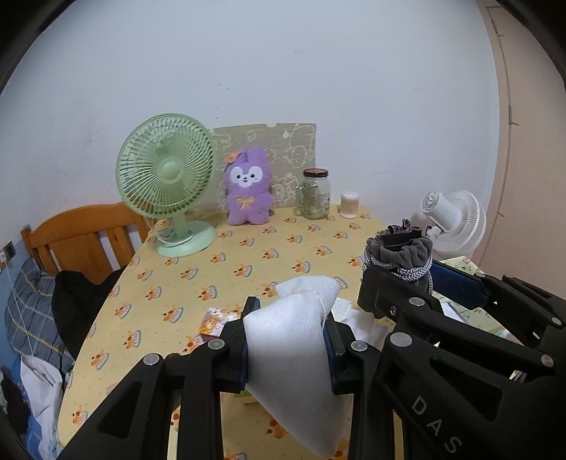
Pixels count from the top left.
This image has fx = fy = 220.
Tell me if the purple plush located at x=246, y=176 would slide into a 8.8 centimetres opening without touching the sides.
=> No.
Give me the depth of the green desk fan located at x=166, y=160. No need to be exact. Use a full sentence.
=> The range from the camera to the green desk fan located at x=166, y=160 is 34 centimetres.
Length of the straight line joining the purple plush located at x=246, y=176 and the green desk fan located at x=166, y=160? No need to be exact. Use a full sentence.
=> The real-world distance between the purple plush located at x=246, y=176 and the green desk fan located at x=166, y=160 is approximately 27 centimetres.
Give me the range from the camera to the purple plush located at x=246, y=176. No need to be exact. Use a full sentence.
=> By my estimate, the purple plush located at x=246, y=176 is 58 centimetres from the camera.
